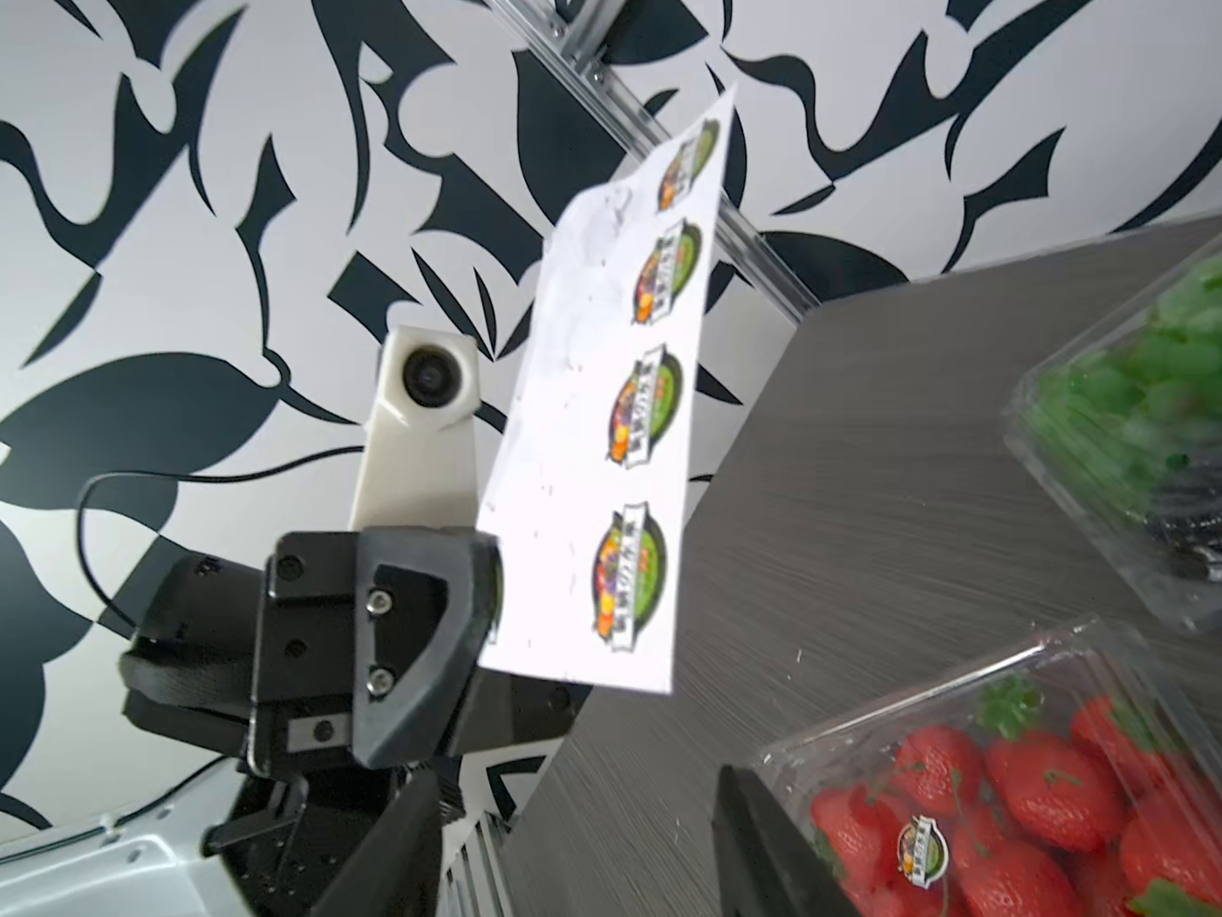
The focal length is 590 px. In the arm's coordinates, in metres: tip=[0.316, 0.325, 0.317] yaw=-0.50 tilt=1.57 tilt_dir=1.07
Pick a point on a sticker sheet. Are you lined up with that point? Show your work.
Sticker sheet: at (583, 501)
Where the gripper would land if lowered vertically: below the image
Gap right in the image: about 0.022 m
Gap up in the image: about 0.034 m
Image right, in the arm's axes = (cos(yaw), sin(yaw)) = (cos(-0.50), sin(-0.50)) = (0.878, -0.479)
Image up, in the arm's axes = (-sin(yaw), cos(yaw)) = (0.479, 0.878)
Move = gap right * image right + gap up * image up = 0.022 * (0.878, -0.479) + 0.034 * (0.479, 0.878) = (0.036, 0.019) m
Target = tip + move = (0.316, 0.325) + (0.036, 0.019) = (0.352, 0.344) m
Length of the move = sqrt(0.036^2 + 0.019^2) = 0.041 m
Lined up (within 0.02 m)? 0.041 >= 0.02, so no
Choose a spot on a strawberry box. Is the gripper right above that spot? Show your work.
Strawberry box: at (1031, 817)
Where the gripper would land if lowered vertically: below the image
Gap right in the image: about 0.009 m
Gap up in the image: about 0.097 m
Image right, in the arm's axes = (cos(yaw), sin(yaw)) = (cos(-0.50), sin(-0.50)) = (0.878, -0.479)
Image up, in the arm's axes = (-sin(yaw), cos(yaw)) = (0.479, 0.878)
Move = gap right * image right + gap up * image up = 0.009 * (0.878, -0.479) + 0.097 * (0.479, 0.878) = (0.054, 0.081) m
Target = tip + move = (0.316, 0.325) + (0.054, 0.081) = (0.370, 0.406) m
Length of the move = sqrt(0.054^2 + 0.081^2) = 0.097 m
Lined up (within 0.02 m)? 0.097 >= 0.02, so no
